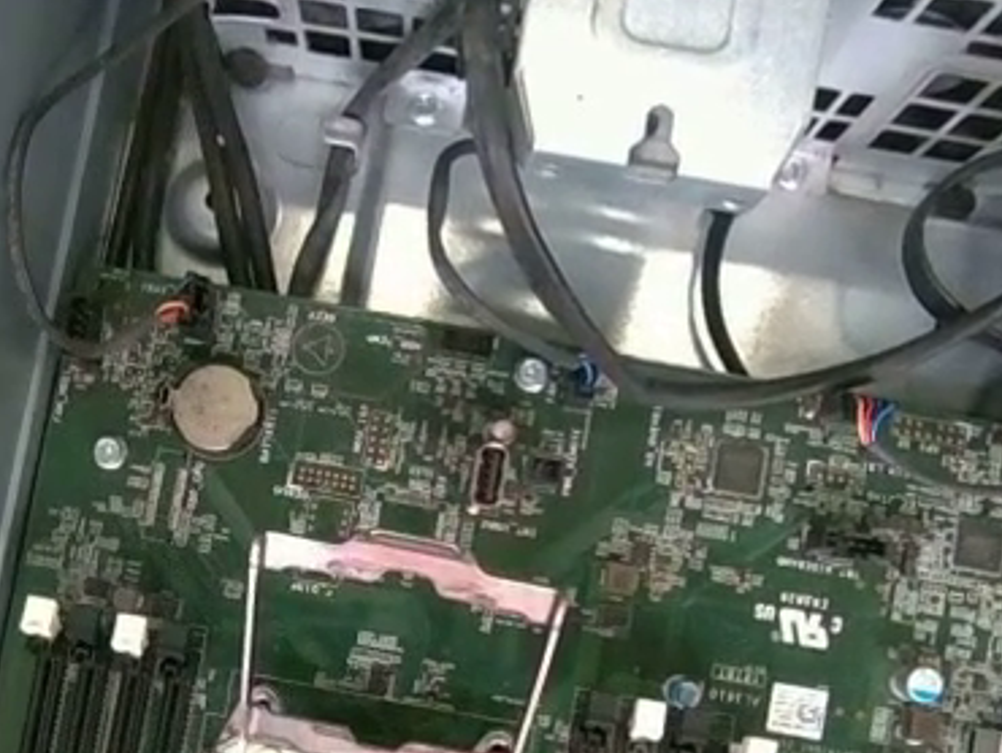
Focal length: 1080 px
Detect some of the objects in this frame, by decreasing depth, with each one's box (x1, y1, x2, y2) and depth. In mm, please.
black cable: [699, 211, 750, 376], 258 mm
black cable: [425, 141, 580, 368], 252 mm

